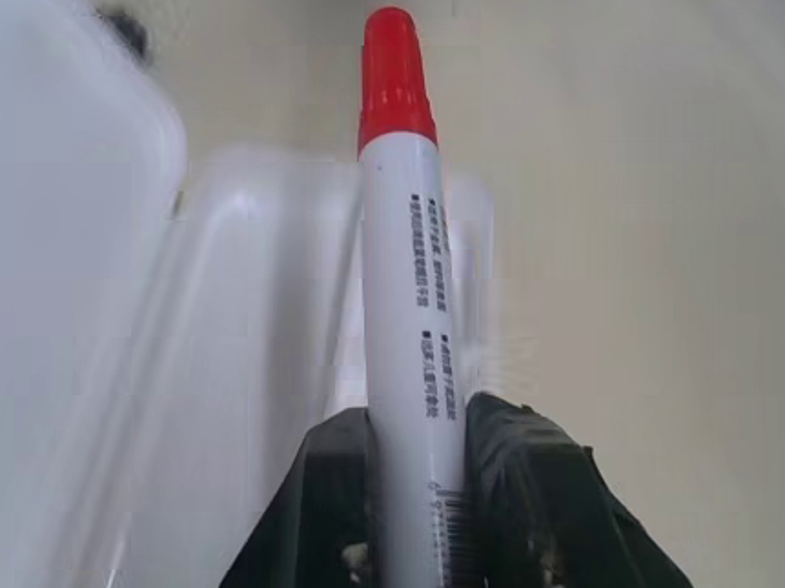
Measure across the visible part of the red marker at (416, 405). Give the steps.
Real size ≈ 1.2 cm
Endpoints: (368, 408), (463, 404)
Size in the image = √((463 − 368)² + (408 − 404)²) = 95 px
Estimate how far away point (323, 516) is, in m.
0.068
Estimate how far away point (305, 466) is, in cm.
7.7
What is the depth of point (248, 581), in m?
0.066
